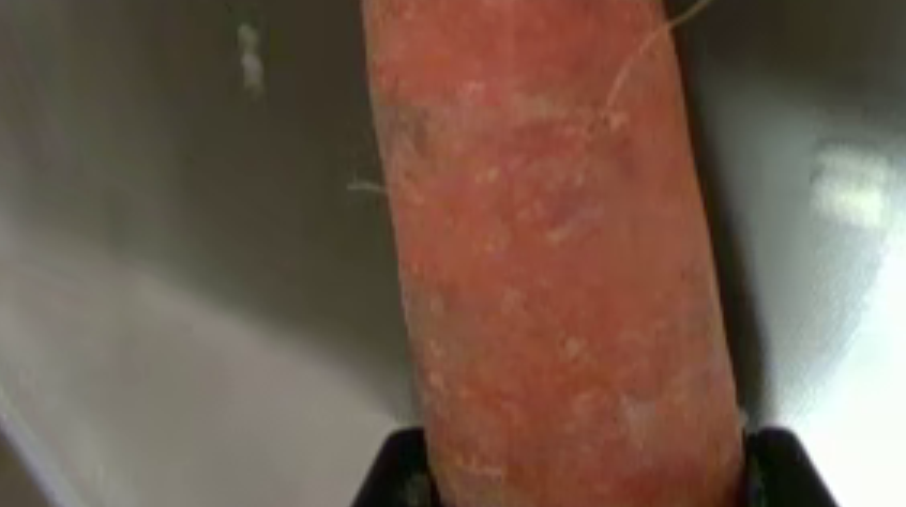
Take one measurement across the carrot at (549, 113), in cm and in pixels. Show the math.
True size ~ 2.2 cm
Edges: (382, 139), (680, 93)
Size in pixels = sqrt((680 - 382)**2 + (139 - 93)**2) = 302 px
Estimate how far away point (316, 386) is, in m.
0.102
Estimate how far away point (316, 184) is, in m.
0.092
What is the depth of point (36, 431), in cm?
10.6
